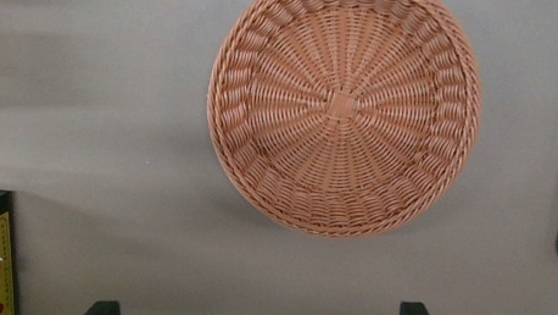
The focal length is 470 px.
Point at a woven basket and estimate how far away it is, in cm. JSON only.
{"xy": [342, 109], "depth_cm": 56.1}
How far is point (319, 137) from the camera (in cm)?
56.7
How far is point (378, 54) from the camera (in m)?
0.542
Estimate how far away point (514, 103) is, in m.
0.561
